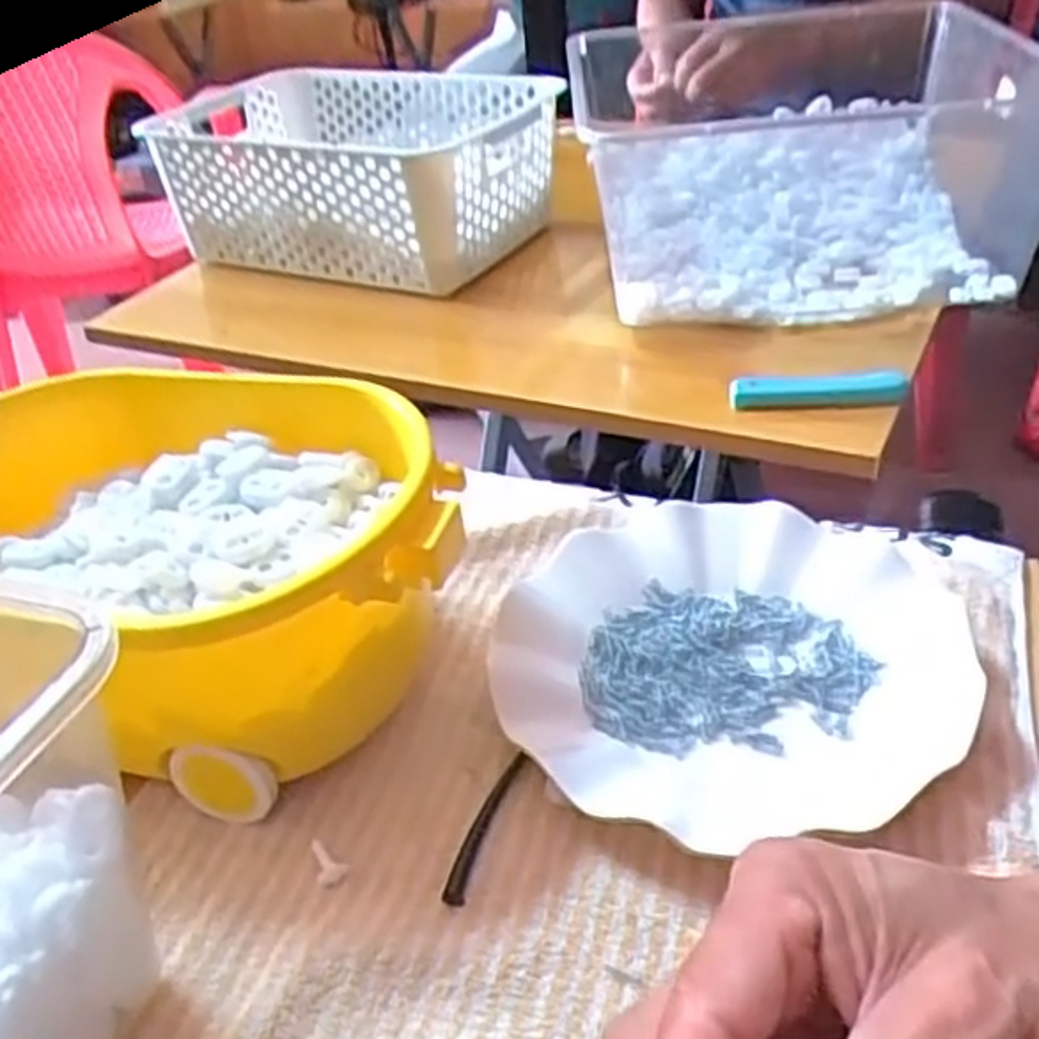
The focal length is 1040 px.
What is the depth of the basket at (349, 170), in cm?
85.6
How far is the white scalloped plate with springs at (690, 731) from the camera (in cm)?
42.6
